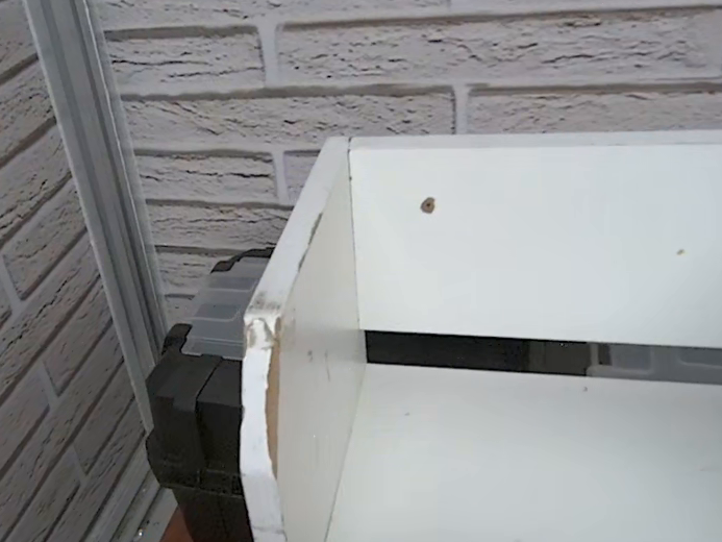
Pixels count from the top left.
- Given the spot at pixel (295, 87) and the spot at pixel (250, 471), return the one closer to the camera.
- The spot at pixel (250, 471).
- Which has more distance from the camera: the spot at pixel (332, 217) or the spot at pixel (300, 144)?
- The spot at pixel (300, 144).
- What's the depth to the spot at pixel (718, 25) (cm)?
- 50 centimeters.
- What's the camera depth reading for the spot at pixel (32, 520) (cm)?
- 54 centimeters.
